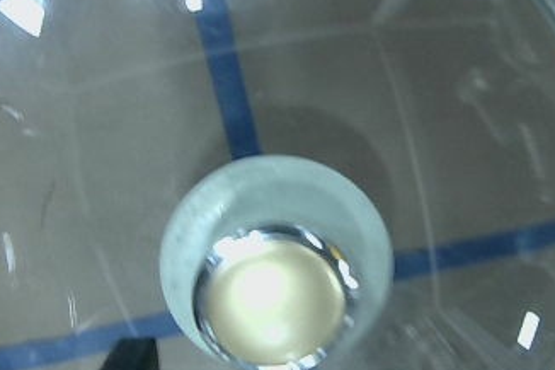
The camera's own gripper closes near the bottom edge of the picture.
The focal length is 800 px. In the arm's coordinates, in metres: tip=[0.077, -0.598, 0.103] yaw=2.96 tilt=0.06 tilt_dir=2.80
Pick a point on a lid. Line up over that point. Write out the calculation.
Lid: pixel (314, 26)
Where the gripper would land: (369, 235)
Error right in the picture ≈ -0.015 m
Error up in the picture ≈ 0.059 m
Picture right, in the arm's axes = (cos(yaw), sin(yaw)) = (cos(2.96), sin(2.96)) = (-0.984, 0.181)
Picture up, in the arm's axes = (-sin(yaw), cos(yaw)) = (-0.181, -0.984)
Move = error right × picture right + error up × picture up = -0.015 × (-0.984, 0.181) + 0.059 × (-0.181, -0.984) = (0.004, -0.061) m
Target = tip + move = (0.077, -0.598) + (0.004, -0.061) = (0.081, -0.659) m
Length of the move = √(0.004² + (-0.061)²) = 0.061 m
Lined up before the move (within 0.02 m)? 0.061 ≥ 0.02, so no
